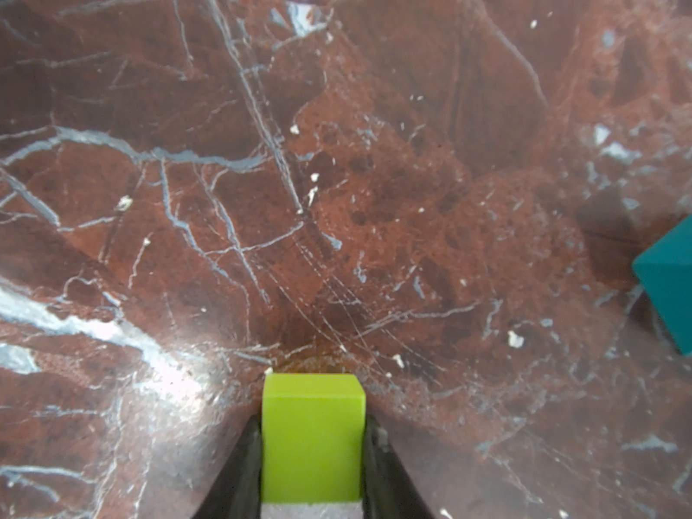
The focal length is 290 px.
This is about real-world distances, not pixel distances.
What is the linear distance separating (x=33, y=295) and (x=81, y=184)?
3.6cm

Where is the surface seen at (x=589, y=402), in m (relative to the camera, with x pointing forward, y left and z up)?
(0.119, -0.087, -0.049)

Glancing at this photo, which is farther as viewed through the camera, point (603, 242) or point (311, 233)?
point (603, 242)

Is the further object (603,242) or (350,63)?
(603,242)

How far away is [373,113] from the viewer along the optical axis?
0.099 metres

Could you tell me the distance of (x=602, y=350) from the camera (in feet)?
0.390

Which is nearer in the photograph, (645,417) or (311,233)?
(311,233)

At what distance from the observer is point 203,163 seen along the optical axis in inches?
3.51

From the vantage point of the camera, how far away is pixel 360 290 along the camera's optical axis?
0.330ft

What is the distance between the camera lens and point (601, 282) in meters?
0.118

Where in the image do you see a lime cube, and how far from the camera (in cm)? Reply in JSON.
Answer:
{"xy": [312, 435], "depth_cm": 8.3}

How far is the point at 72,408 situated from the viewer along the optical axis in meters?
0.084

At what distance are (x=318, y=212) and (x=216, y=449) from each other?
0.082 m

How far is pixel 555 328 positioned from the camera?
0.378 ft

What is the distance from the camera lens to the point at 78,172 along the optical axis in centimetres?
8.2

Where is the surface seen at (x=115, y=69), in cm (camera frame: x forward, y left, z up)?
(8.3, 7.2, 5.6)

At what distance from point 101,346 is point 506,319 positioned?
13.7cm

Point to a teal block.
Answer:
(689, 279)

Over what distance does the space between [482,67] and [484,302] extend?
7.5 centimetres
